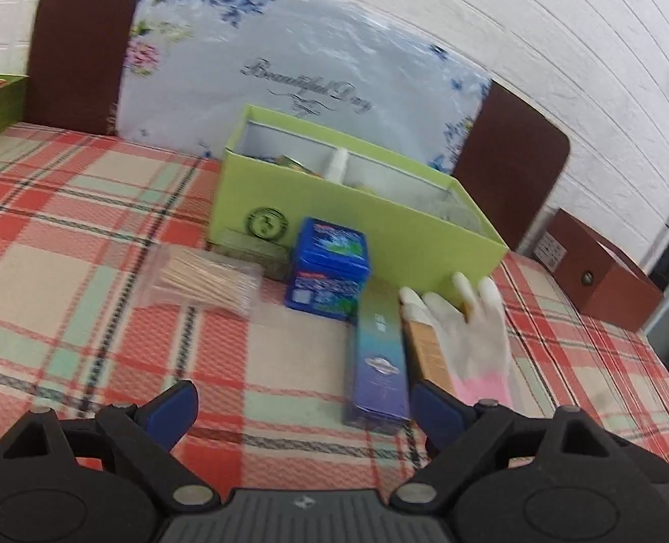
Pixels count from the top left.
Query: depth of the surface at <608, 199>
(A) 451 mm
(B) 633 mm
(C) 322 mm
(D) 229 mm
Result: (B) 633 mm
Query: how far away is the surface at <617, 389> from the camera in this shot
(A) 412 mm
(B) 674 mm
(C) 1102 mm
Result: (A) 412 mm
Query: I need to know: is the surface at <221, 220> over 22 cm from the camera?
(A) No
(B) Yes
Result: (B) Yes
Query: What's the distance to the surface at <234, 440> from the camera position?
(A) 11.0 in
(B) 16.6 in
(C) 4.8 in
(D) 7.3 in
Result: (D) 7.3 in
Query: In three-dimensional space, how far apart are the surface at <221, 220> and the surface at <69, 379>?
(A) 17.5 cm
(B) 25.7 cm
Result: (A) 17.5 cm
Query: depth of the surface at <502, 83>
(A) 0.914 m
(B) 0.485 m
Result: (B) 0.485 m
